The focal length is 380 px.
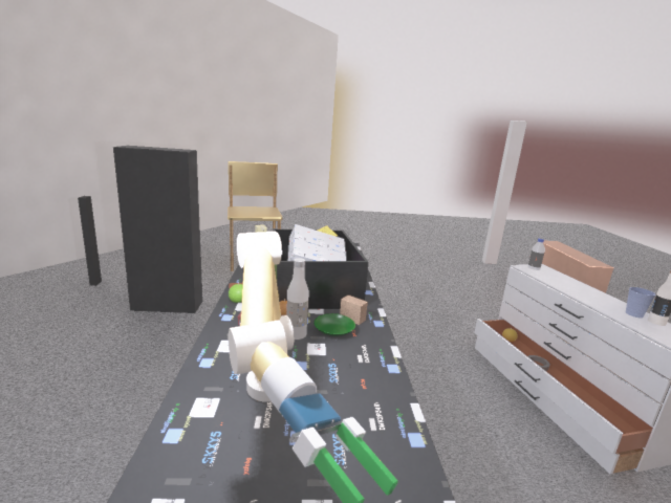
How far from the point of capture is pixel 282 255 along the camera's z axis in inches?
63.35

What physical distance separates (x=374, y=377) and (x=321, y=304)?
38.5 cm

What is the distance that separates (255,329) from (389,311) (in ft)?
6.894

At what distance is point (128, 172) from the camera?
2143 millimetres

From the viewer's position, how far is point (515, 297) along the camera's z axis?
210.0 centimetres

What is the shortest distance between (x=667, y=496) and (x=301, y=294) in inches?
61.09

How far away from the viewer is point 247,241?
0.832 m

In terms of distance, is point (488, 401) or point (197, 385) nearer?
point (197, 385)

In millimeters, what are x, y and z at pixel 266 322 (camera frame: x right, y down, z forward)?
(-121, 124, 671)

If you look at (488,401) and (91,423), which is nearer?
(91,423)

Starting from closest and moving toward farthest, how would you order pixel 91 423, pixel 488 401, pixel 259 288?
pixel 259 288, pixel 91 423, pixel 488 401

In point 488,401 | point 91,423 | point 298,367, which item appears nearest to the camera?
point 298,367

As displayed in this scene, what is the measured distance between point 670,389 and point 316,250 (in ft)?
4.471

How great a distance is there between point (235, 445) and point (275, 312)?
0.264 m

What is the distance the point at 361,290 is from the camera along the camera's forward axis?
1.292 m

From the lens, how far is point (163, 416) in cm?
77.9

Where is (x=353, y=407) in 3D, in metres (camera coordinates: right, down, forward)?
(0.041, 0.344, 0.845)

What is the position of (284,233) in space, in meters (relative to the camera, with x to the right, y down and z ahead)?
(-0.210, -0.076, 1.581)

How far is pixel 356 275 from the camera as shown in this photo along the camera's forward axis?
127.0 cm

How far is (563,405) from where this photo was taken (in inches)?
64.18

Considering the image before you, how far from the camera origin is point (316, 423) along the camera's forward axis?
1.706 feet

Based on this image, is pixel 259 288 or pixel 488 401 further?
pixel 488 401

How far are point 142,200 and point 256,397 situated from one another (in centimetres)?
176.0
